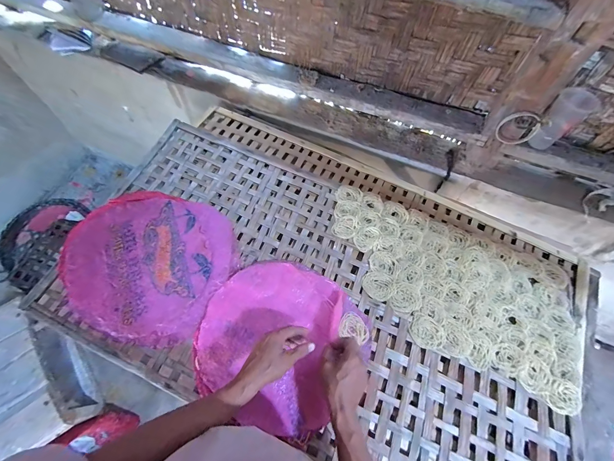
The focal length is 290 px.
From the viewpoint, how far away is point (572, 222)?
823 millimetres

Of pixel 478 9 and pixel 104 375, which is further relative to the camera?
pixel 104 375

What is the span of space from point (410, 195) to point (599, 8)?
481 mm

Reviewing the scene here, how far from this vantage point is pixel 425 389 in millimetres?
586

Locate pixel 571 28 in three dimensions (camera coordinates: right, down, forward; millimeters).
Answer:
(483, -369, 522)

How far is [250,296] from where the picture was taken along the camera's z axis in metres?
0.656

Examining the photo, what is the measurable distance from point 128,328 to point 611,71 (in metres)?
1.179

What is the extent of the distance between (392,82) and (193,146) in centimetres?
61.7

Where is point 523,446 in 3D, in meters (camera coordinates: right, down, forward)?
(0.412, 0.411, 0.545)

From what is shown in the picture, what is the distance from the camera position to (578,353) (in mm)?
621

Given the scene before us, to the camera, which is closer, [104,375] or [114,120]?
[104,375]

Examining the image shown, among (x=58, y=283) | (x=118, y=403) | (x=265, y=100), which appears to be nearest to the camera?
(x=58, y=283)

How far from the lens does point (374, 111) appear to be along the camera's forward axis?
32.85 inches

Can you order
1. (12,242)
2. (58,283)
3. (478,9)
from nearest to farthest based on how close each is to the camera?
1. (478,9)
2. (58,283)
3. (12,242)

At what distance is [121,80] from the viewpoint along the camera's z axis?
1102 mm

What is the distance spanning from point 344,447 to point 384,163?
2.390 ft

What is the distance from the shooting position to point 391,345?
0.634 m

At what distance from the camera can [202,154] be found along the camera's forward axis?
856 mm

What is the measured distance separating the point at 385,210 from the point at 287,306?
36.7 cm

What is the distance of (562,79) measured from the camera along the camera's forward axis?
597 mm

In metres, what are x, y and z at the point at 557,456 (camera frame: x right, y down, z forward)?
(0.467, 0.423, 0.535)

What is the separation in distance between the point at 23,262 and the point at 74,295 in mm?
952

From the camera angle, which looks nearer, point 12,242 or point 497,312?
point 497,312
